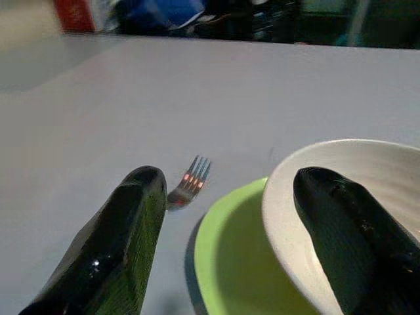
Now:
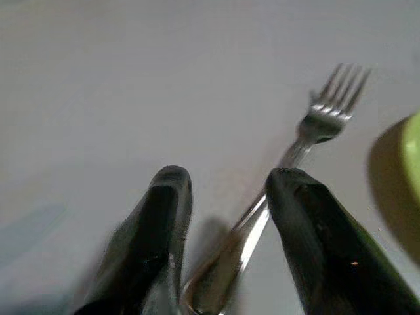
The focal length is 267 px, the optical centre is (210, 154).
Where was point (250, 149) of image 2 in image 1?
hidden
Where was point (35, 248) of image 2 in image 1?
out of view
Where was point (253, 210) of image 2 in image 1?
hidden
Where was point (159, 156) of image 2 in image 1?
[71, 217]
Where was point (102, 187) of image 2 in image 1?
[27, 237]
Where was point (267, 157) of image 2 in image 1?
hidden
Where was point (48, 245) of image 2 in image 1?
out of view
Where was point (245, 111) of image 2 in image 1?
hidden
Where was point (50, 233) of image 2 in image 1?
out of view
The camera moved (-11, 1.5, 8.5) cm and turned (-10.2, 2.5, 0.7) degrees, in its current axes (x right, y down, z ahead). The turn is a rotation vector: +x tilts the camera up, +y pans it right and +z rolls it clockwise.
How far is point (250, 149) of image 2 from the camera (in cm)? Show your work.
Same point in image 1: hidden, so can't triangulate
Depth: about 16.5 cm
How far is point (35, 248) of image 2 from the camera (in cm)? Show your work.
Same point in image 1: out of view, so can't triangulate
Depth: about 12.9 cm
